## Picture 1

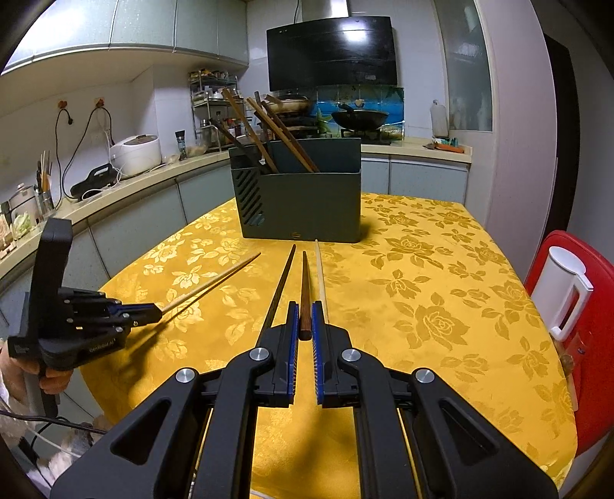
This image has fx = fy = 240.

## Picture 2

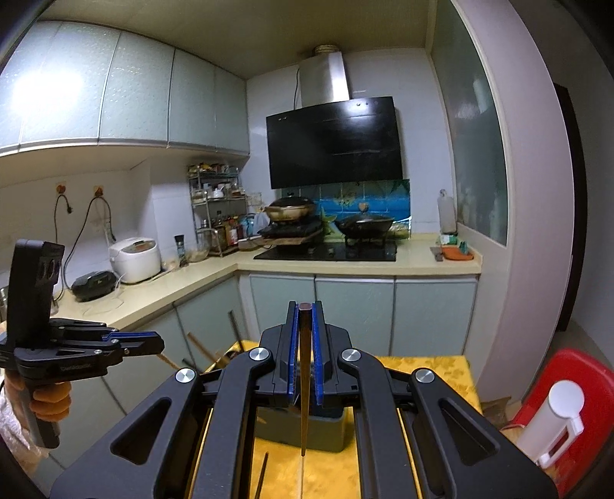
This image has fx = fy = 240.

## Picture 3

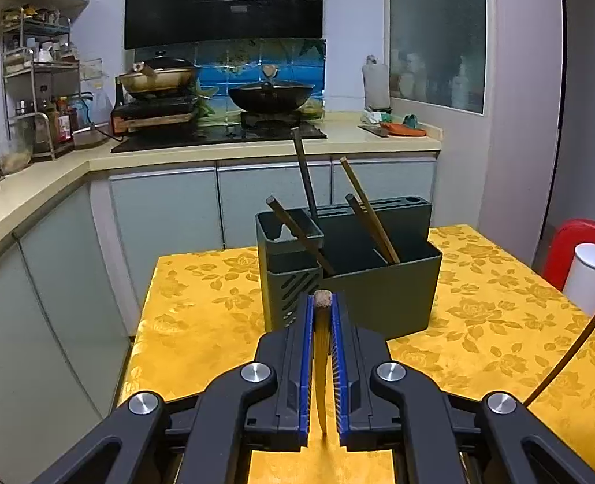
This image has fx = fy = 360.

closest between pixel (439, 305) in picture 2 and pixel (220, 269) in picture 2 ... Pixel (439, 305) in picture 2
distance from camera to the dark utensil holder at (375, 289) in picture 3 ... 0.39m
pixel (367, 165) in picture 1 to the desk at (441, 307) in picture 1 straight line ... 0.91m
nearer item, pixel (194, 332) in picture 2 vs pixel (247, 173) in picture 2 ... Pixel (194, 332) in picture 2
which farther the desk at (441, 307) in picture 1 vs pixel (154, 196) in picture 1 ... Pixel (154, 196) in picture 1
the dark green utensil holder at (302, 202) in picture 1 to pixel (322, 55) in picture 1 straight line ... 1.38m
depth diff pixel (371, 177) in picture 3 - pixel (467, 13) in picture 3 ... 0.33m
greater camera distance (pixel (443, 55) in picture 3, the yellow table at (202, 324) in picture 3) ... Pixel (443, 55) in picture 3
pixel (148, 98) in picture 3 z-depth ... 1.13m
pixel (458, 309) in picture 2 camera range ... 0.86m
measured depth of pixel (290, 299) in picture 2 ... 1.16m
